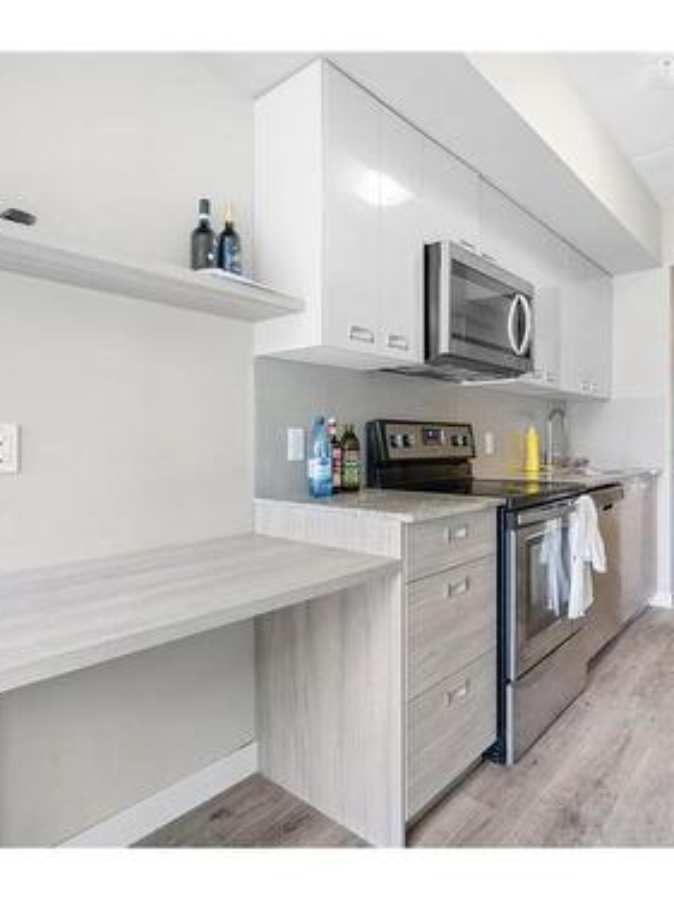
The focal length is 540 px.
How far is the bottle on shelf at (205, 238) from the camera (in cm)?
155.4
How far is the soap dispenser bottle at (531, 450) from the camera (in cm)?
324.4
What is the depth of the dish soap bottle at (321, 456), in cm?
185.8
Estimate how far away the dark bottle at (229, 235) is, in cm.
155.6
